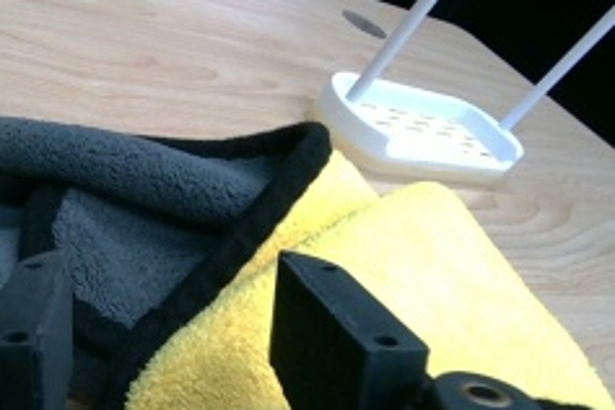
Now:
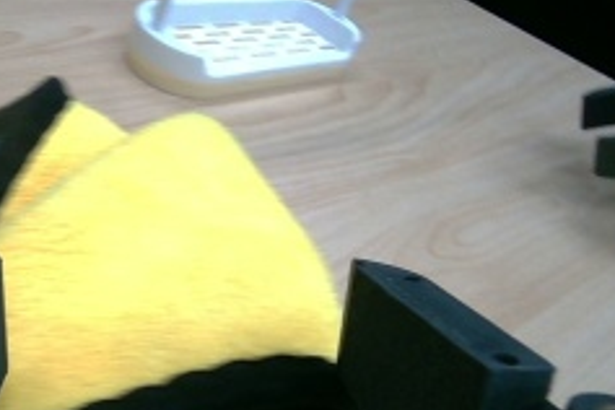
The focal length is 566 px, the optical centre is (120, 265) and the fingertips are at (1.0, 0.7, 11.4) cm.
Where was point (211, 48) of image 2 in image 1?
[385, 129]
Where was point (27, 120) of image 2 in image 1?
[310, 155]
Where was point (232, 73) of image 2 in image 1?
[404, 157]
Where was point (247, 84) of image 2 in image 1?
[414, 170]
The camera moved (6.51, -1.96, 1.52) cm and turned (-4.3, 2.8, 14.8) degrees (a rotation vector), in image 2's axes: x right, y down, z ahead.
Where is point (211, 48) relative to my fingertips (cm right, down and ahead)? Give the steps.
Same point in image 1: (385, 129)
Lens distortion: small
Without the rotation = (385, 129) rotated by (4.3, -2.8, -14.8) degrees = (310, 26)
Shift in x = 310 - 211 = 99 px
Pixels from centre = 310 - 120 = 190 px
Depth = (focal length × move right - pixels from centre × move ahead) / shift = (566 × 6.51 - 190 × 1.52) / 99 = (3684.66 - 288.8) / 99 = 3395.86 / 99 = 34.3 cm
Right of the camera = (x - centre x) × depth / focal length = (211 - 120) × 34.3 / 566 = 5.5 cm
Down from the camera = (y - centre y) × depth / focal length = (48 - 265) × 34.3 / 566 = -13.2 cm
Offset = (right, down, depth) - fingertips = (5.5, -13.2, 34.3) - (1.0, 0.7, 11.4) = (4.5, -13.9, 22.9) cm
Between the fingers? no
